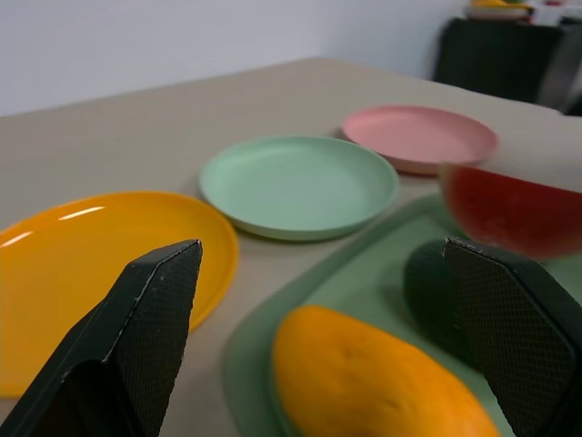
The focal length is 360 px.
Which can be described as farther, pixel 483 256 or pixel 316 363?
pixel 316 363

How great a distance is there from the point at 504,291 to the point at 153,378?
7.3 centimetres

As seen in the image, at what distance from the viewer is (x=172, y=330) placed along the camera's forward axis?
0.078m

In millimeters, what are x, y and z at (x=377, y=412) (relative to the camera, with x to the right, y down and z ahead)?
(30, 68, 126)

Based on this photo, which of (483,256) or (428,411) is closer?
(483,256)

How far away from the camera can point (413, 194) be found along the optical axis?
14.00 inches

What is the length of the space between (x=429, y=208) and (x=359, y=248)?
9.6 cm

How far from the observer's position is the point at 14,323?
0.226 m

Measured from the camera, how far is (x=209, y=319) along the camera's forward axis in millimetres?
227

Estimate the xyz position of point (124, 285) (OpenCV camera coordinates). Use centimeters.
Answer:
(-3.2, 1.3, 6.9)

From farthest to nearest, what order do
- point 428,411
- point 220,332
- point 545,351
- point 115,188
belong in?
point 115,188 > point 220,332 > point 428,411 > point 545,351

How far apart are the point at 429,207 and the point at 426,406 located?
236mm

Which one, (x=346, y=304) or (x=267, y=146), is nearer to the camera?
(x=346, y=304)

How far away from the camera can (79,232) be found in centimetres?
30.3

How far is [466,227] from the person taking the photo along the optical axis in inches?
11.32

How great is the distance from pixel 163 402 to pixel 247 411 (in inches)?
4.71

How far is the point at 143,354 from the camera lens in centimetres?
6.5

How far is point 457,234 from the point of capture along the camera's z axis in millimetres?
300

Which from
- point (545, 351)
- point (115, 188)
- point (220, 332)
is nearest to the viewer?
point (545, 351)

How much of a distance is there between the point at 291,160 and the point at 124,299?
0.357 metres

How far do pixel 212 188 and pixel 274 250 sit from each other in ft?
0.351

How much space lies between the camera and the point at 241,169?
0.393 meters

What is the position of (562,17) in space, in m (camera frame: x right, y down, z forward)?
(0.705, -0.530, 0.922)
